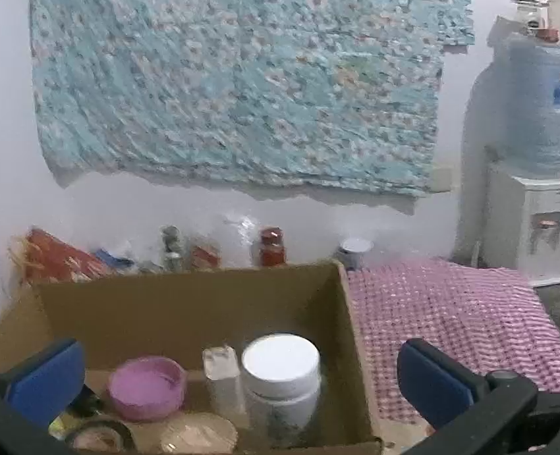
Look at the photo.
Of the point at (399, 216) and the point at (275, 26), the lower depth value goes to the point at (275, 26).
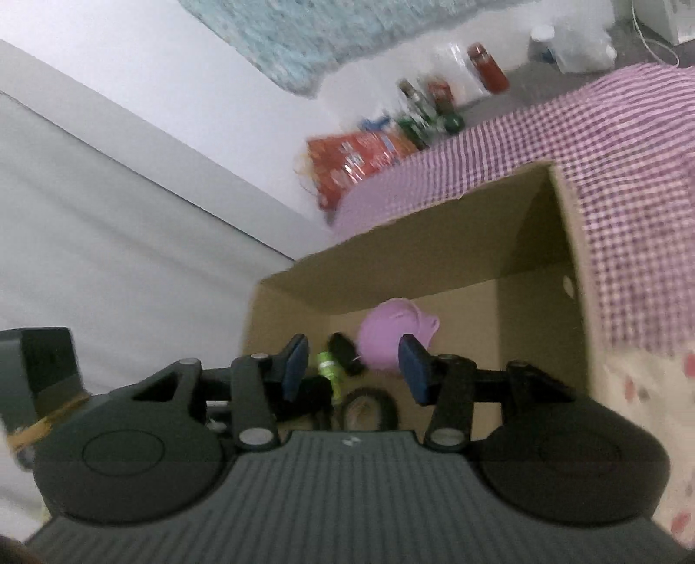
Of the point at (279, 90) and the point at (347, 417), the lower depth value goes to the point at (347, 417).
